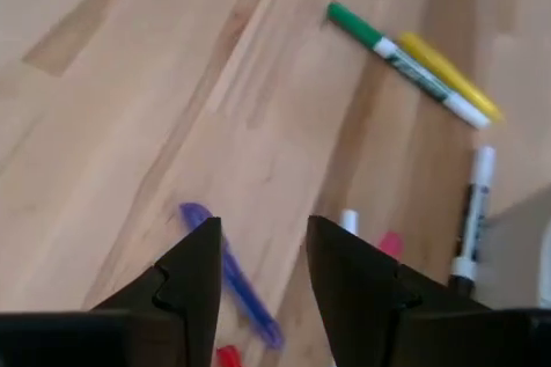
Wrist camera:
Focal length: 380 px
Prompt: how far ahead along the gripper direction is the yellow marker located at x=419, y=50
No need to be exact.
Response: 18 cm

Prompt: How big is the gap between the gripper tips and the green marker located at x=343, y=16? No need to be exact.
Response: 22 cm

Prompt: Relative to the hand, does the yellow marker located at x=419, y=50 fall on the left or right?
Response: right

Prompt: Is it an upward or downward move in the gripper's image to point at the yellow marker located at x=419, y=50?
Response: up

